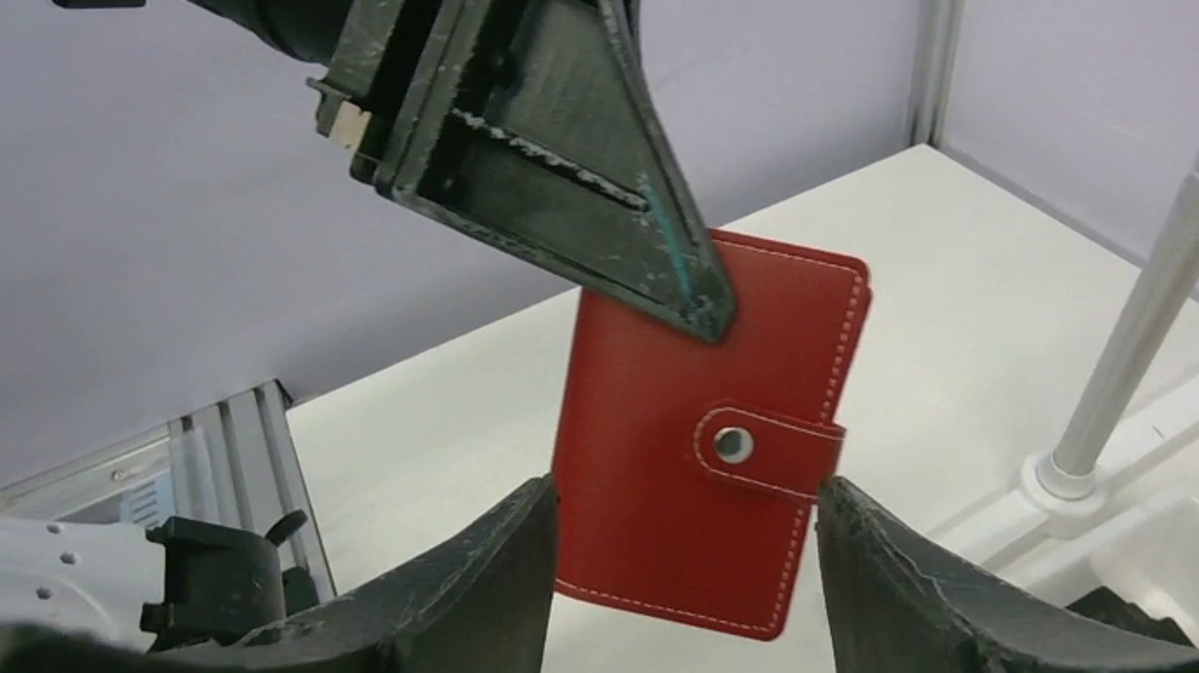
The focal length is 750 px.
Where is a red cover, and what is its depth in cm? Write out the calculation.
Pixel: (684, 524)
Endpoints: (661, 617), (738, 235)
Size in the image = sqrt((738 - 661)^2 + (617 - 235)^2) = 390 px
Real size ≈ 10.3 cm
Distance from the camera = focal length * real size / size in the image = 750 * 10.3 / 390 = 19.8 cm
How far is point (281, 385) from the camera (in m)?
0.661
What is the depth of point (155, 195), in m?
0.524
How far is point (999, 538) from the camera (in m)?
0.472
